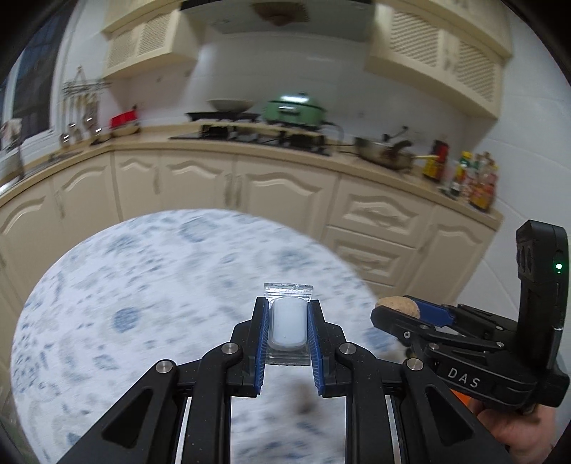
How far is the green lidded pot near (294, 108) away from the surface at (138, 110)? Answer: 143.4 cm
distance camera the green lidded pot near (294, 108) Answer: 79.1 cm
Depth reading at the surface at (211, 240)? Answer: 40.1 cm
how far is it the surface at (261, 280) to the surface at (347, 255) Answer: 74.7 cm
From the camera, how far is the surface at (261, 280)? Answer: 33.8 cm
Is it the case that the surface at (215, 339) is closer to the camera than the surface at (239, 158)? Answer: yes
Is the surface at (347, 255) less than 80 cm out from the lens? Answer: no
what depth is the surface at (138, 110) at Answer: 124.6 cm
